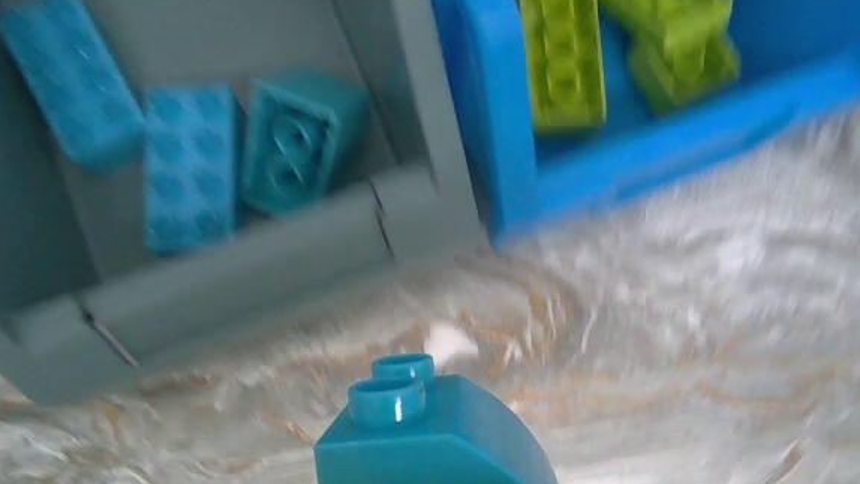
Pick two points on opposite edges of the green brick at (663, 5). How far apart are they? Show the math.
Physical size ≈ 5.2 cm
Edges: (601, 5), (731, 5)
Apparent size = 731 - 601 = 130 px
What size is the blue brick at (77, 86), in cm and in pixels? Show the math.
Physical size ≈ 6.7 cm
Edges: (33, 3), (119, 164)
Apparent size = √((119 - 33)² + (164 - 3)²) = 183 px
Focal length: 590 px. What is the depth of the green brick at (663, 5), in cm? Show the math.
Depth = focal length × physical size / apparent size = 590 × 5.2 / 130 = 23.6 cm
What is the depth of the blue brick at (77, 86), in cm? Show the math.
Depth = focal length × physical size / apparent size = 590 × 6.7 / 183 = 21.6 cm
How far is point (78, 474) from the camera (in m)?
0.224
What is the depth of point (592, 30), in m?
0.235
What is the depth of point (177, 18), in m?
0.247
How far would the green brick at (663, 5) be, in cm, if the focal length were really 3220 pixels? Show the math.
Depth = focal length × physical size / apparent size = 3220 × 5.2 / 130 = 128.8 cm
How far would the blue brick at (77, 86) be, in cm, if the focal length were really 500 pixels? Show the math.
Depth = focal length × physical size / apparent size = 500 × 6.7 / 183 = 18.3 cm
